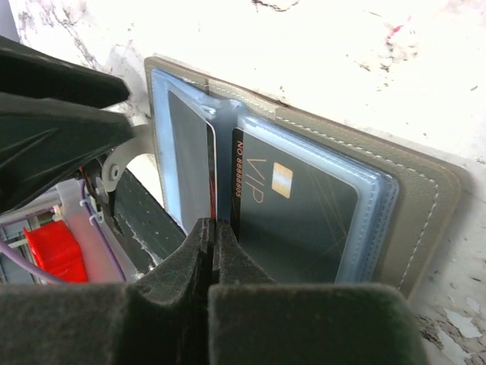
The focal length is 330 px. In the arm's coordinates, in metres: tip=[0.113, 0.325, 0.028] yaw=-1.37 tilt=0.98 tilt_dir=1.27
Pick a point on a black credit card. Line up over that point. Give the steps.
Black credit card: at (294, 203)
Going straight down, the gripper lands at: (245, 214)
Offset right in the image ≈ 0.040 m
Offset up in the image ≈ 0.028 m
Image right, in the arm's axes = (cos(yaw), sin(yaw)) = (cos(-1.37), sin(-1.37)) = (0.199, -0.980)
Image up, in the arm's axes = (-sin(yaw), cos(yaw)) = (0.980, 0.199)
Move = offset right × image right + offset up × image up = 0.040 × (0.199, -0.980) + 0.028 × (0.980, 0.199) = (0.035, -0.034) m
Target = tip + move = (0.113, 0.325) + (0.035, -0.034) = (0.148, 0.291) m
Length of the move = √(0.035² + (-0.034)²) = 0.049 m
Already lined up (within 0.02 m)? 0.049 ≥ 0.02, so no
